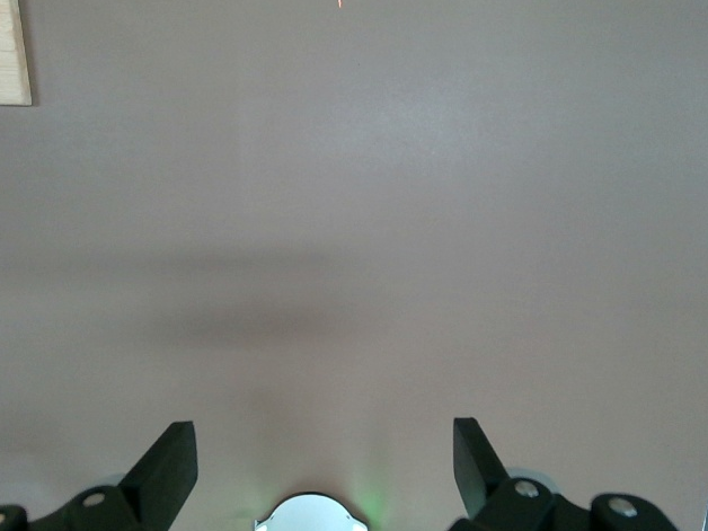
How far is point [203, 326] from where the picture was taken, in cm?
Approximately 65.4 centimetres

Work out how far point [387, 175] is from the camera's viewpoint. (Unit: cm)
Approximately 61.2 centimetres

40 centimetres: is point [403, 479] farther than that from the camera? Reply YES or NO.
YES

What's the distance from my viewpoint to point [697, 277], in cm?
Approximately 64.4 centimetres

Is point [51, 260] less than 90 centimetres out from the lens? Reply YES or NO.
YES

